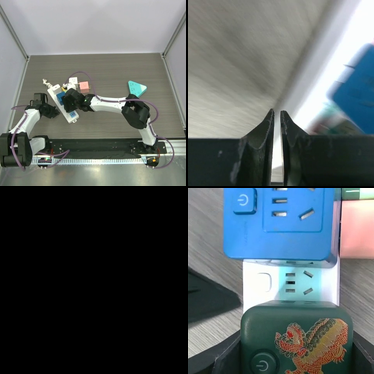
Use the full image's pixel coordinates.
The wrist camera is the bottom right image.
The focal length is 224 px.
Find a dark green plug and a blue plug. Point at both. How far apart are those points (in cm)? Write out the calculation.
Dark green plug: at (295, 357), depth ≈ 10.9 cm
Blue plug: at (280, 212), depth ≈ 10.8 cm
Difference across the image ≈ 7.1 cm
Depth difference = 10.9 − 10.8 = 0.1 cm
Total distance = √(difference across the image² + depth difference²) = √(7.1² + 0.1²) = 7.1 cm
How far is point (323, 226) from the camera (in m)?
0.10
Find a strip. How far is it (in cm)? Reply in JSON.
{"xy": [290, 282], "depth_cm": 16.4}
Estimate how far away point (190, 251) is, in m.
0.23
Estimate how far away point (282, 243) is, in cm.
10.9
